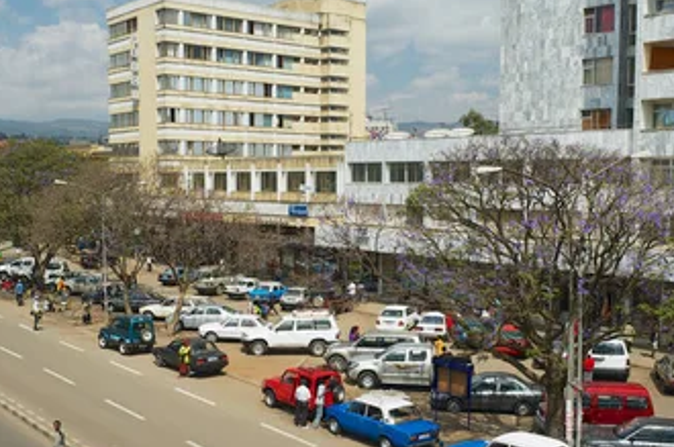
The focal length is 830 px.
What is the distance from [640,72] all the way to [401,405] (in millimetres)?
23160

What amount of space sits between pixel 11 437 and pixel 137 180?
2605 cm

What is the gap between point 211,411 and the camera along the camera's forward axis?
85.1 ft

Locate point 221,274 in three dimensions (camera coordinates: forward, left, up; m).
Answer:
(53.77, 7.54, -3.35)

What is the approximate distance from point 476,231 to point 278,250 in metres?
34.2

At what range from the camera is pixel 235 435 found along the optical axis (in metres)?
23.2

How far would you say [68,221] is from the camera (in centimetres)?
4500

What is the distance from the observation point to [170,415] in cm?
2519

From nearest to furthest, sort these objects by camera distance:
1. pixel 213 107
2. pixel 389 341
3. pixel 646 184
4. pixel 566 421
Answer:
1. pixel 566 421
2. pixel 646 184
3. pixel 389 341
4. pixel 213 107

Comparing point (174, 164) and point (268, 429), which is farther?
point (174, 164)

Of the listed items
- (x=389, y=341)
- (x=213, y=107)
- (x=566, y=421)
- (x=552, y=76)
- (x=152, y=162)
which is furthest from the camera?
(x=213, y=107)

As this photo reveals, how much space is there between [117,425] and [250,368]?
9.13 metres

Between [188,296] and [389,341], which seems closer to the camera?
[389,341]

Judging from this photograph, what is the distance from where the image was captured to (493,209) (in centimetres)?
2472

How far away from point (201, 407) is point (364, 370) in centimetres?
616

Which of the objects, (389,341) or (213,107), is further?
(213,107)

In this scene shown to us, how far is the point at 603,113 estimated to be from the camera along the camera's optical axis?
42.6 m

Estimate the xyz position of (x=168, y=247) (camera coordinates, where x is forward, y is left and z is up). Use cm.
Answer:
(4362, 892, -131)

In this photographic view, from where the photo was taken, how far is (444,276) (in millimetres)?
23550

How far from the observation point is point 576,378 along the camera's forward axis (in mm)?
21871

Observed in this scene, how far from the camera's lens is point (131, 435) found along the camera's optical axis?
22.7 m

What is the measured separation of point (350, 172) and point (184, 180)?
708 inches

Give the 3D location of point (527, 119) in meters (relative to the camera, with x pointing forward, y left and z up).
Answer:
(45.22, -10.33, 5.61)
